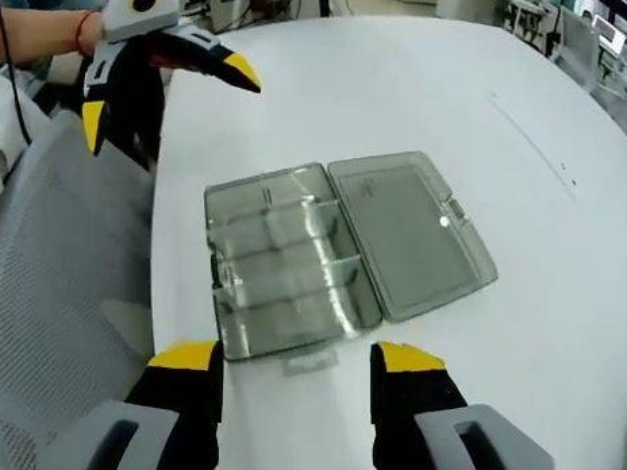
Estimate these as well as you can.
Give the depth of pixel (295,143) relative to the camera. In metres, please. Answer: 0.342 metres
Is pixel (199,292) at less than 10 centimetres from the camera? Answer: No
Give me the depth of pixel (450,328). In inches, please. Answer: 8.7 inches
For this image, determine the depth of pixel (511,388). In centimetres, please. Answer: 18.5 centimetres
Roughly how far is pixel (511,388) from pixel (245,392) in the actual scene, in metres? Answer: 0.233 metres
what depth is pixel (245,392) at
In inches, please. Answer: 7.9 inches
